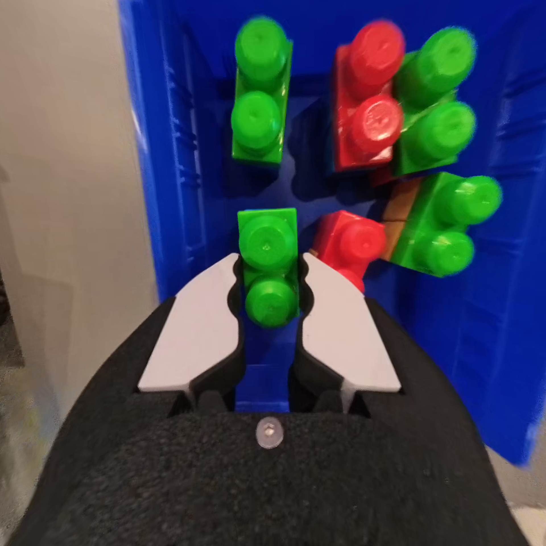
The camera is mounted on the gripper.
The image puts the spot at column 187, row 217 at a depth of 14.1 centimeters.
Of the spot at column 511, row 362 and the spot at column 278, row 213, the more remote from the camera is the spot at column 511, row 362.
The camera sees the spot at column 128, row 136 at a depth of 19.6 centimeters.
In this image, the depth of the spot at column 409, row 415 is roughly 5.6 centimeters.
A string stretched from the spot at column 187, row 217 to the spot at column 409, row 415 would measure 13.9 centimeters.
